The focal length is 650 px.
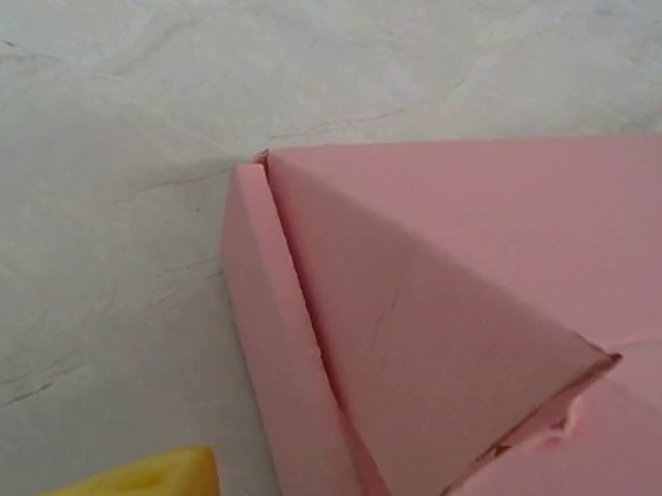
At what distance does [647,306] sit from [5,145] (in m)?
0.164

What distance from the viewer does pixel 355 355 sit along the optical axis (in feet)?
0.352

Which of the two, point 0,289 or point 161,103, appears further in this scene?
point 161,103

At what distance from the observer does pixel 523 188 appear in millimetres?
124

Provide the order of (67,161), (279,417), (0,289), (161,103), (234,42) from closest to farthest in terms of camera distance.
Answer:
(279,417), (0,289), (67,161), (161,103), (234,42)

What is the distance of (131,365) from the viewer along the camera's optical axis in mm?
154

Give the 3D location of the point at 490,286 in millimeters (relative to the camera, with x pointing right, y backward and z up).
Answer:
(20, -80, -5)

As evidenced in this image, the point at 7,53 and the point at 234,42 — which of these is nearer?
the point at 7,53

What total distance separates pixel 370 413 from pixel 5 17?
0.572 ft

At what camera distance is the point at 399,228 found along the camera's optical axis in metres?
0.099

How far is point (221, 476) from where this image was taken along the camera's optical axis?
0.146 meters

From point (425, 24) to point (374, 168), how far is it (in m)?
0.156

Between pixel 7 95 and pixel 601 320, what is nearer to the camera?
pixel 601 320

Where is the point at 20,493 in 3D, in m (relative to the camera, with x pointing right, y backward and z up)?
(-0.063, -0.133, -0.050)

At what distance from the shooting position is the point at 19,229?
0.164 meters

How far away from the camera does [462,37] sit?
267mm

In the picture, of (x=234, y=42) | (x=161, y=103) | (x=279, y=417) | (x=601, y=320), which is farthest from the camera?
(x=234, y=42)

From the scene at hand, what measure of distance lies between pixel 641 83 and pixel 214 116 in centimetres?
20.0

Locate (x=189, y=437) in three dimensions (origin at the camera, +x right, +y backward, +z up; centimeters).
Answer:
(-3.2, -14.9, -4.3)

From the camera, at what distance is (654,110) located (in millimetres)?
280

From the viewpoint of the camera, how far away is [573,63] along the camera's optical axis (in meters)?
0.281

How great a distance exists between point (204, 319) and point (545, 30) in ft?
0.698

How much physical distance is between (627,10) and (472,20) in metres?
0.106
